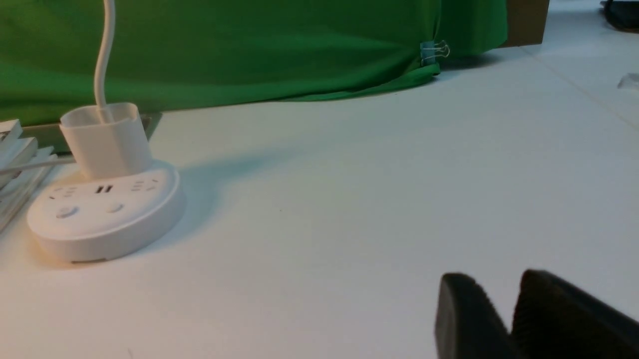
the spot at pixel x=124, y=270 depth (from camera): 0.370 m
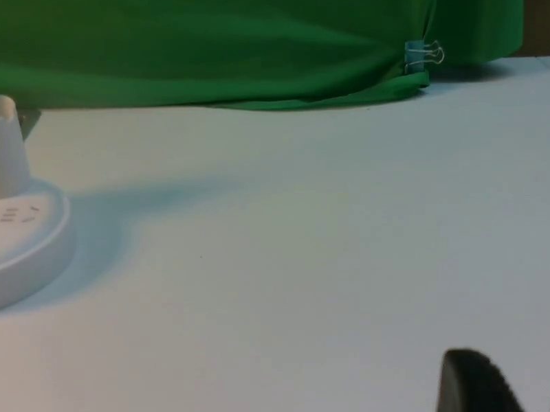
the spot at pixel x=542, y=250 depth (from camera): 0.423 m
